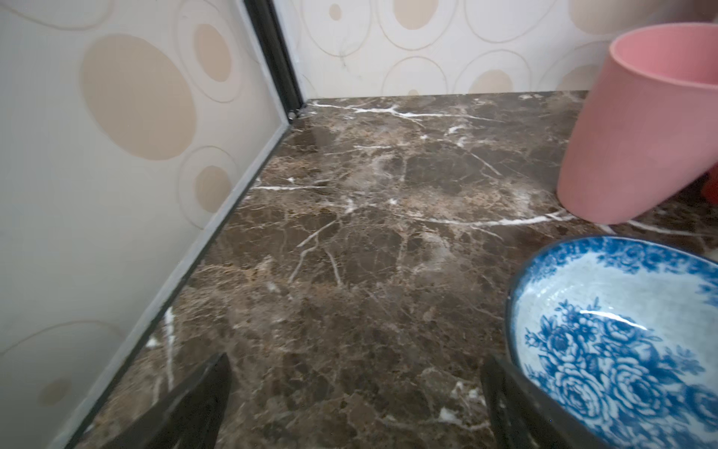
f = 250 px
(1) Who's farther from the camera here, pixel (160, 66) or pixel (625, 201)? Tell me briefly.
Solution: My answer is pixel (160, 66).
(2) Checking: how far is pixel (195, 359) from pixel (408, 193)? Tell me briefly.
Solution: Best guess: 22.1 cm.
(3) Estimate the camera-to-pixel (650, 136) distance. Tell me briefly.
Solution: Estimated at 13.8 cm.
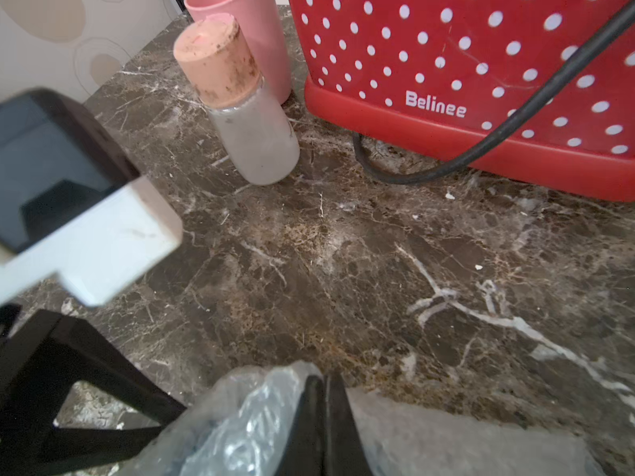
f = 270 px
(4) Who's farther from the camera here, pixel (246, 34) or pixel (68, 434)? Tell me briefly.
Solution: My answer is pixel (246, 34).
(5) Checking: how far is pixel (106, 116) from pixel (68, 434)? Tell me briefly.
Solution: Best guess: 42.2 cm.
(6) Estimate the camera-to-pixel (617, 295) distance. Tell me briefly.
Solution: Estimated at 15.5 cm.
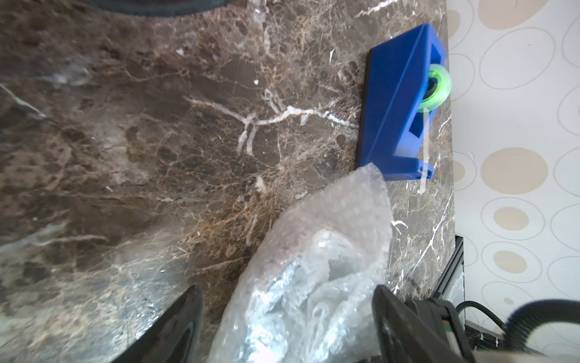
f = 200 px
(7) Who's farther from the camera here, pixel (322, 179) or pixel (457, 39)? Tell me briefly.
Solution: My answer is pixel (457, 39).
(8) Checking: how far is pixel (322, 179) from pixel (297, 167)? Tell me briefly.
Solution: Best guess: 3.6 cm.
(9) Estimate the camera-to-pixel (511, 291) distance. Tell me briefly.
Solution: Estimated at 53.8 cm.
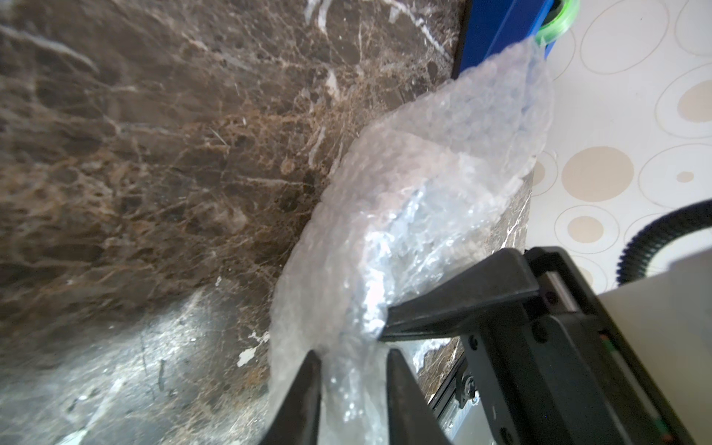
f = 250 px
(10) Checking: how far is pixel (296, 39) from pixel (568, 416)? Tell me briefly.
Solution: Best guess: 19.0 cm.
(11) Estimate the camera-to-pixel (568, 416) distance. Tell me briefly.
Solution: Estimated at 9.2 cm.
